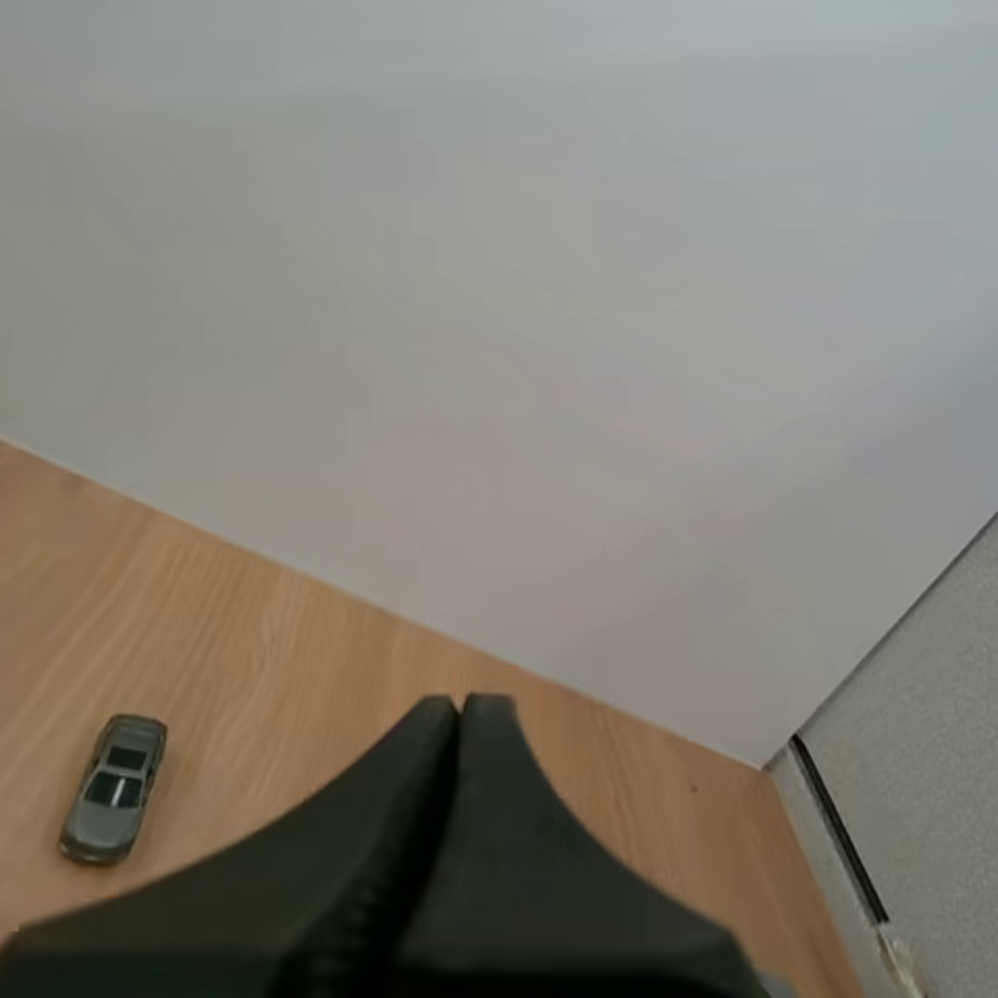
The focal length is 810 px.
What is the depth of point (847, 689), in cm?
61.6
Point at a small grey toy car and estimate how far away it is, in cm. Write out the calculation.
Location: (104, 816)
Opposite edges: (88, 861), (144, 718)
Size in pixels = √((144 − 88)² + (861 − 718)²) = 154 px
Real size ≈ 6.0 cm
Distance from the camera = focal length × real size / size in pixels = 810 × 6.0 / 154 = 31.6 cm
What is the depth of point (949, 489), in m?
0.539
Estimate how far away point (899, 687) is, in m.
0.580
